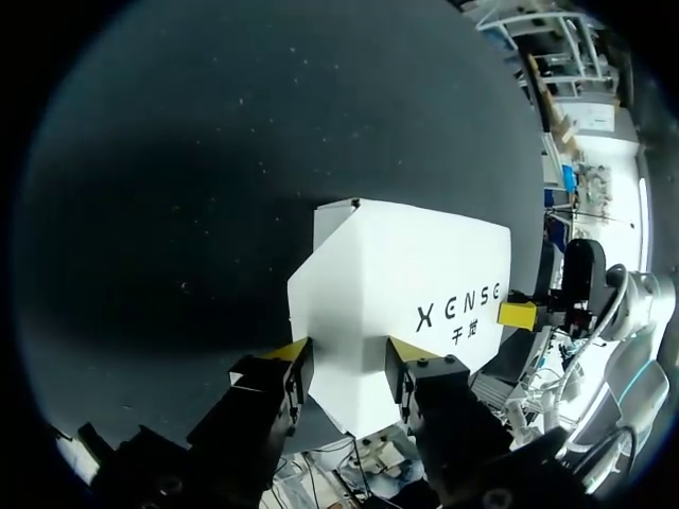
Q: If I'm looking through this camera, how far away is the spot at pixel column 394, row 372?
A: It's 3.8 inches away.
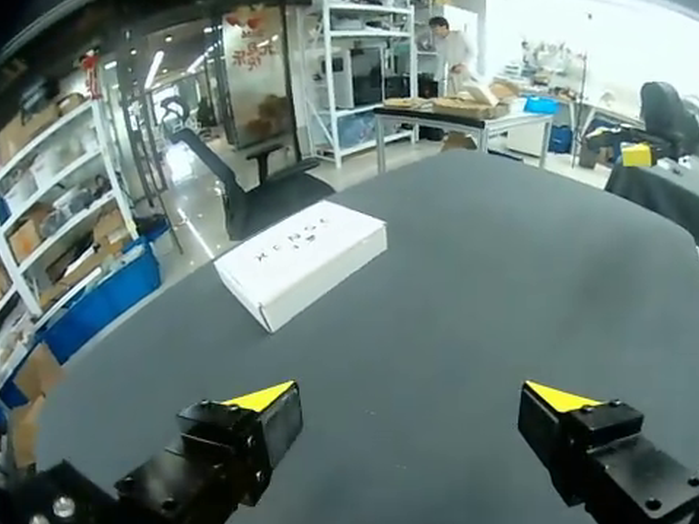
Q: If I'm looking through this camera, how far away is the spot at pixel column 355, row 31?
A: It's 91.3 inches away.
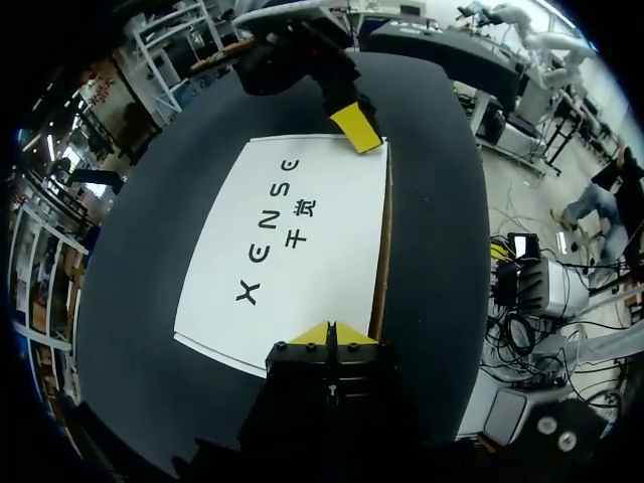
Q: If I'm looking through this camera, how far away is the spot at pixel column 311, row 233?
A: It's 5.8 inches away.
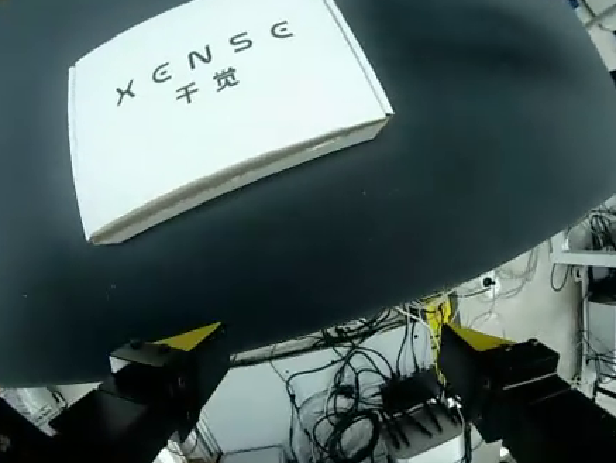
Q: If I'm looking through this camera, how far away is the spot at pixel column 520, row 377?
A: It's 2.2 inches away.
